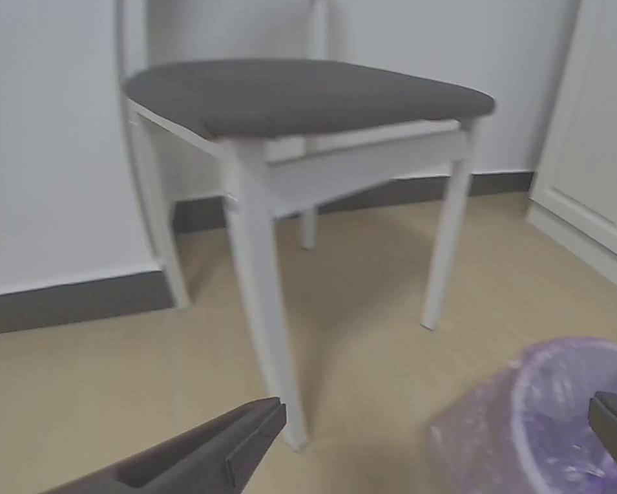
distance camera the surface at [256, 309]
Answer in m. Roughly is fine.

0.30 m

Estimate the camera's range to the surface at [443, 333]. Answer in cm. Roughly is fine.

60 cm

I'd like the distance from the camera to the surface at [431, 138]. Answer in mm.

358 mm

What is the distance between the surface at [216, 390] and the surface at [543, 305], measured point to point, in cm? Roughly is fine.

69 cm

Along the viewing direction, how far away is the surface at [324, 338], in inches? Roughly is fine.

24 in

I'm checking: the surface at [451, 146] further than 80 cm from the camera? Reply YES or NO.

NO

